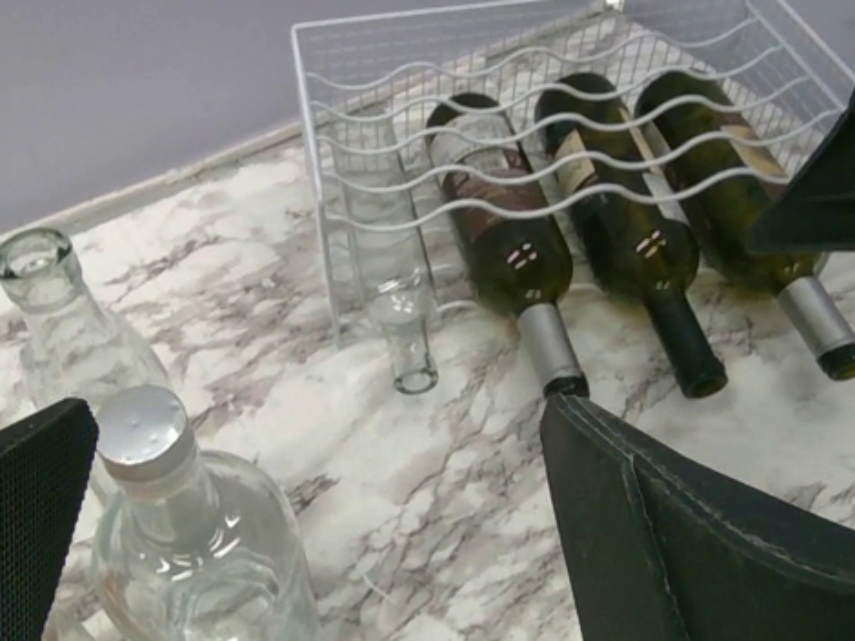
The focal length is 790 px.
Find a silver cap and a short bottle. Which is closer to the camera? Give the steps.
Silver cap: at (146, 445), depth ≈ 26.6 cm
Short bottle: at (201, 554), depth ≈ 32.0 cm
Depths: 26.6 < 32.0
Answer: silver cap
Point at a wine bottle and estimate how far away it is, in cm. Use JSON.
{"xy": [515, 254], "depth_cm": 54.2}
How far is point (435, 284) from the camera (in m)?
0.62
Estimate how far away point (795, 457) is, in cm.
50.6
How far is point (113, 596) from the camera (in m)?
0.32
